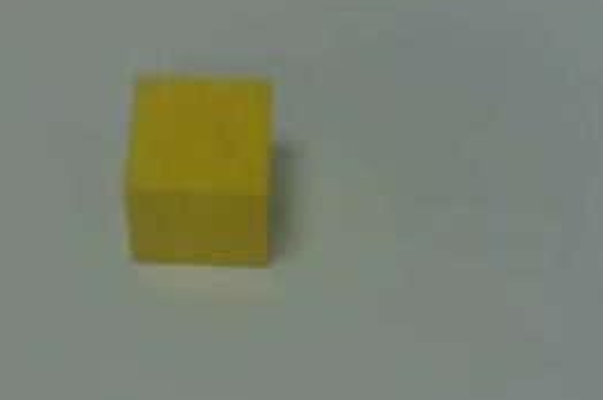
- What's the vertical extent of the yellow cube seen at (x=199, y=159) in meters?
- about 0.037 m
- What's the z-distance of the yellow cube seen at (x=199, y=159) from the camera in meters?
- about 0.384 m
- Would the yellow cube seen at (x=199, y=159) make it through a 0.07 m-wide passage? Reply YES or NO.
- YES
